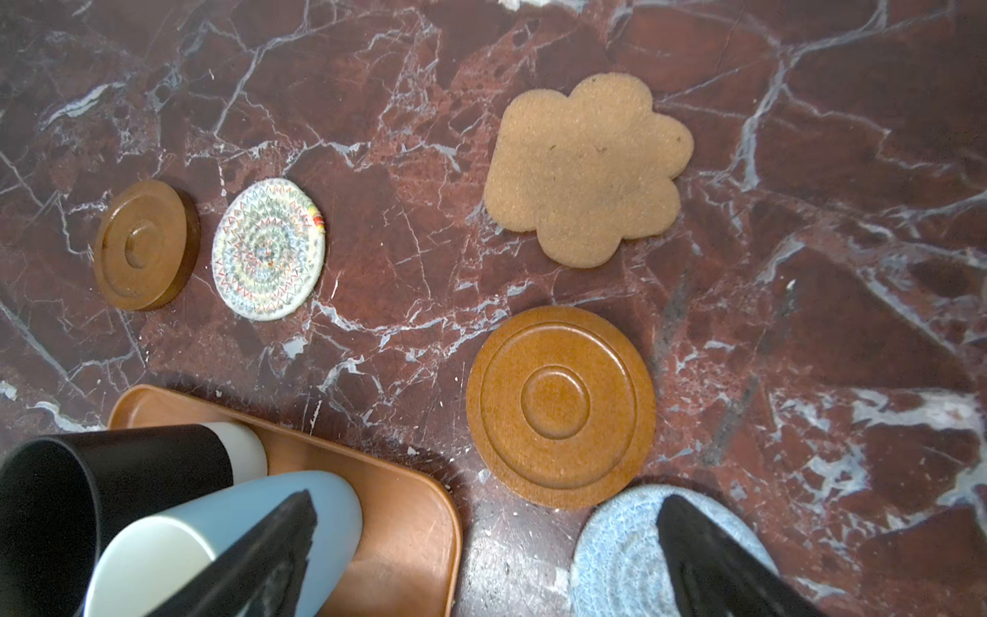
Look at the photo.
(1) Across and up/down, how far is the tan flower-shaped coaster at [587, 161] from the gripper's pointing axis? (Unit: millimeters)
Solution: 71 right, then 67 up
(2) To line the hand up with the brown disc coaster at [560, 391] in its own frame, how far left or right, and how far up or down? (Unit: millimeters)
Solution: 50 right, then 47 down
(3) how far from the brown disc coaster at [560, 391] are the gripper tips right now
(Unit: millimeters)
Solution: 125
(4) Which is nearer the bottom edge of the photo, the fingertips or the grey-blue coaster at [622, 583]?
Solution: the grey-blue coaster at [622, 583]
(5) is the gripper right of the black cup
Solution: yes
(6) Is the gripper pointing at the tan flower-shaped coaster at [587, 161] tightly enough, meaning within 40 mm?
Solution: no
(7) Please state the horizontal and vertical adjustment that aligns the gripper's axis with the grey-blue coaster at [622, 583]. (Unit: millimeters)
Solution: 81 right, then 126 down
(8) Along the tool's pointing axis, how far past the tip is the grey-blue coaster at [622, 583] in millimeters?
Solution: 46
